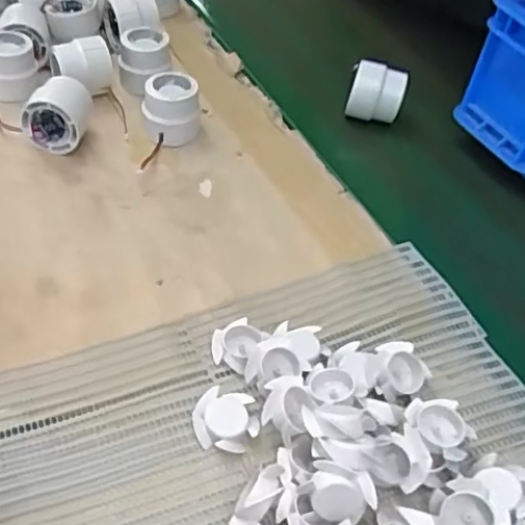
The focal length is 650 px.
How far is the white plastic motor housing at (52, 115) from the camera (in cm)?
59.1
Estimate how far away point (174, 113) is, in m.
0.579
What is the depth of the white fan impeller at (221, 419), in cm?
40.3
